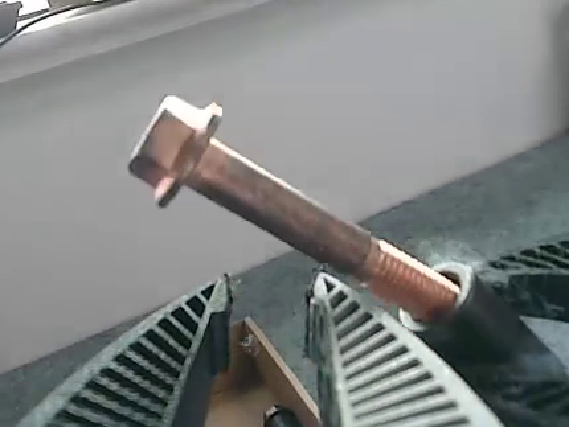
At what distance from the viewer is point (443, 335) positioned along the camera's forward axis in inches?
4.67

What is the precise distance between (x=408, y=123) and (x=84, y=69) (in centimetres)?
31.1

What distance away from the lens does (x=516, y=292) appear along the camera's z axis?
5.16 inches

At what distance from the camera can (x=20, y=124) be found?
0.46 meters

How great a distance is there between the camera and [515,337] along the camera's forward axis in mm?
119

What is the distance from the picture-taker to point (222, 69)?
50.5 centimetres

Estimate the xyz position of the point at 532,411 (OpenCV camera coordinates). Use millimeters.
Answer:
(43, 35, 107)

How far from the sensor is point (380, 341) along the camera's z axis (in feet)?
0.33

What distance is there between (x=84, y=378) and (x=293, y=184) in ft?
1.59

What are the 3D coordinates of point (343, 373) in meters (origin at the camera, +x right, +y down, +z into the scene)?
(0.009, 0.025, 0.094)

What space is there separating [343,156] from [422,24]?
14.4 cm

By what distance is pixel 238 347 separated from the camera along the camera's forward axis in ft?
1.40

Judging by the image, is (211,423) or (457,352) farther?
(211,423)

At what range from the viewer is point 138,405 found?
8.5cm

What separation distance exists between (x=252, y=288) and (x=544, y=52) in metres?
0.39

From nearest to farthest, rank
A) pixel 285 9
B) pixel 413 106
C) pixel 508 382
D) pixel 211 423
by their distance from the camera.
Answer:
1. pixel 508 382
2. pixel 211 423
3. pixel 285 9
4. pixel 413 106

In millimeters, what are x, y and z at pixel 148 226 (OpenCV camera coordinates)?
(-121, 12, 528)

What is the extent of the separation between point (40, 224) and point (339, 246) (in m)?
0.43

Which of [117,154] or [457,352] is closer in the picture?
[457,352]

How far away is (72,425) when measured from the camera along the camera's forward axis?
0.08 metres

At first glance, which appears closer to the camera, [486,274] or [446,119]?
[486,274]

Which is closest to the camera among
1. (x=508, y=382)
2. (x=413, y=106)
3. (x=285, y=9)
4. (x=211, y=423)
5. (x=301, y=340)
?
(x=508, y=382)

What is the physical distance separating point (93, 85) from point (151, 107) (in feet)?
0.16
